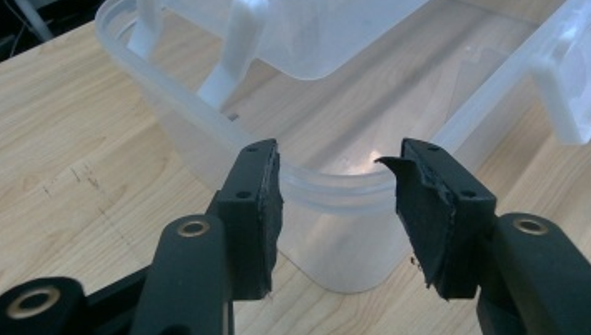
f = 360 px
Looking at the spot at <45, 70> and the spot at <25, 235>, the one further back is the spot at <45, 70>.
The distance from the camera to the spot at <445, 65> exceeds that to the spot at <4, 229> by 0.056 meters.
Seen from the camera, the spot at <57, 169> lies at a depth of 0.272 meters.
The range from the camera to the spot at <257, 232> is 0.080 meters.
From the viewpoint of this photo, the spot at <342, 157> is 0.249 meters away.
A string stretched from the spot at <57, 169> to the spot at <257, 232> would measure 0.254 meters.
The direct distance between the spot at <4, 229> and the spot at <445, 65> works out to 0.343 meters.
